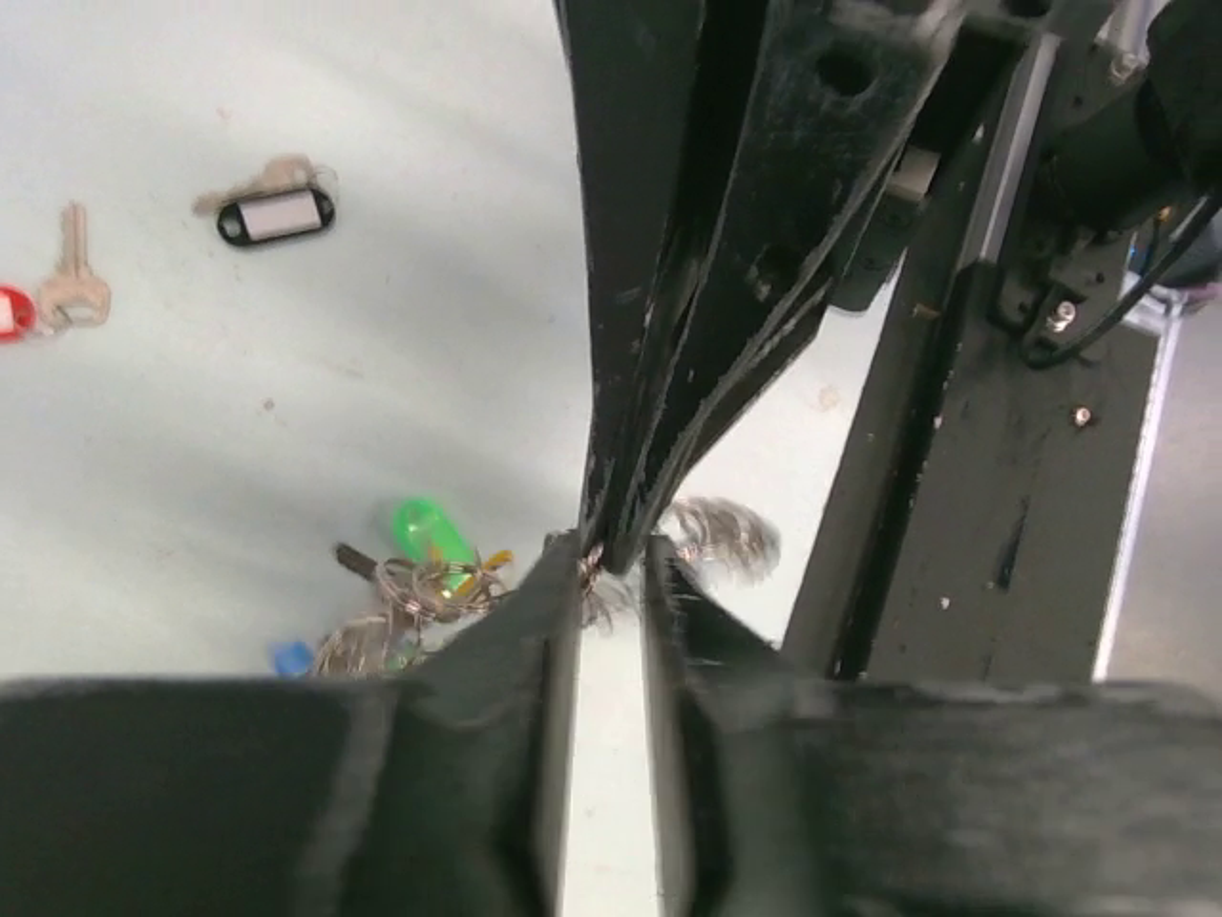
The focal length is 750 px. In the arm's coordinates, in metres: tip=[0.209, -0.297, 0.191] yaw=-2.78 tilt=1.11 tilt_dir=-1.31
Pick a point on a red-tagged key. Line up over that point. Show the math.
Red-tagged key: at (20, 316)
Where the gripper would land: (593, 560)
Gap right in the image ≈ -0.202 m
Gap up in the image ≈ 0.106 m
Image right, in the arm's axes = (cos(yaw), sin(yaw)) = (cos(-2.78), sin(-2.78)) = (-0.935, -0.354)
Image up, in the arm's axes = (-sin(yaw), cos(yaw)) = (0.354, -0.935)
Move = gap right · image right + gap up · image up = -0.202 · (-0.935, -0.354) + 0.106 · (0.354, -0.935) = (0.226, -0.028) m
Target = tip + move = (0.209, -0.297) + (0.226, -0.028) = (0.435, -0.325) m
Length of the move = √(0.226² + (-0.028)²) = 0.228 m
Lined up already (within 0.02 m)? 0.228 ≥ 0.02, so no
